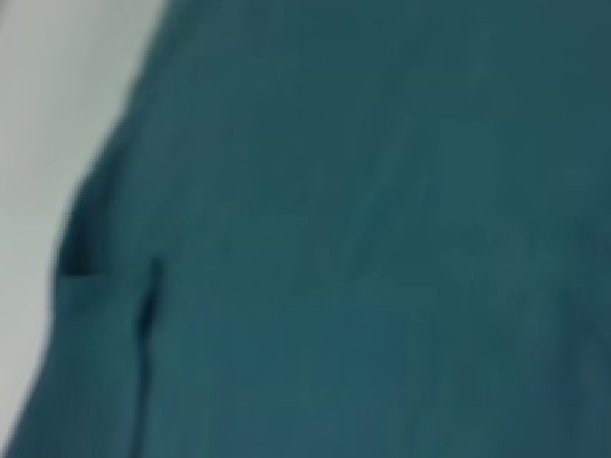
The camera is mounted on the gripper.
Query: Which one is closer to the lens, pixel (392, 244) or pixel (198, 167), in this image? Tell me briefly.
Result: Pixel (392, 244) is closer.
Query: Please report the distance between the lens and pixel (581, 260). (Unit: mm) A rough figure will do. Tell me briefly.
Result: The depth is 354 millimetres.
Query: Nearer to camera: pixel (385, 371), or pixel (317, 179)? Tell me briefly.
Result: Pixel (385, 371) sits closer.
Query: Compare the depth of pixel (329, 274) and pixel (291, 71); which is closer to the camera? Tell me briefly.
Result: The nearer one is pixel (329, 274).
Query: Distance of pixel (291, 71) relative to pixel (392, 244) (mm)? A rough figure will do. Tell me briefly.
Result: 174 millimetres
